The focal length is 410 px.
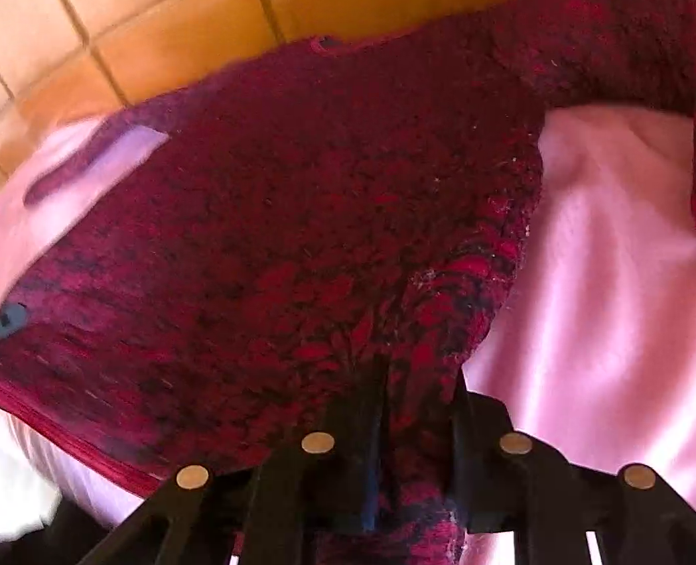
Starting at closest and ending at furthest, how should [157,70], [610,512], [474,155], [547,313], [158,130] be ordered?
[610,512] → [547,313] → [474,155] → [158,130] → [157,70]

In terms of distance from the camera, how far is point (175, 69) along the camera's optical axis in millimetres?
650

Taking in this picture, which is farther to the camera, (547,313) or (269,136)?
(269,136)

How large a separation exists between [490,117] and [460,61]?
0.314 feet

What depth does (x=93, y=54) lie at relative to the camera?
63.3 centimetres

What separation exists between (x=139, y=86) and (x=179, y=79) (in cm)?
11.1

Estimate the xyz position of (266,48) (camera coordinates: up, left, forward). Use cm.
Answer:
(37.8, 14.6, 59.4)

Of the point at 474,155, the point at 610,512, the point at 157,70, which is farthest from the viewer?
the point at 157,70

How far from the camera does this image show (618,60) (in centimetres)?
25.1

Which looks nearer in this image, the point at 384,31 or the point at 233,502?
the point at 233,502

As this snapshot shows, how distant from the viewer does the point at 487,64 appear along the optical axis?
321 mm

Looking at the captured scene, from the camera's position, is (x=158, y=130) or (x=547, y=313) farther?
(x=158, y=130)

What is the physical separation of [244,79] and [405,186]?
27.1 cm

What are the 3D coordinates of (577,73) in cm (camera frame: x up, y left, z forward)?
(17.9, -19.0, 27.9)

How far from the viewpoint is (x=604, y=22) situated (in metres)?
0.238

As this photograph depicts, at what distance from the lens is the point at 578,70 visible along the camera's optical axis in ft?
0.908

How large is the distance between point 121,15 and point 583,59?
2.455 feet

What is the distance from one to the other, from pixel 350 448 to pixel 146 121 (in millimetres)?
600

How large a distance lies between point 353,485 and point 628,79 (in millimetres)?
367

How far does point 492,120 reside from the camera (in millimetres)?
278

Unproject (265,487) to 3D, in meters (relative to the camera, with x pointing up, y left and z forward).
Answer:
(-0.036, 0.016, 0.066)

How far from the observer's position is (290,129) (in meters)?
0.328

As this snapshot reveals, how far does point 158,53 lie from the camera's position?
62.3 centimetres
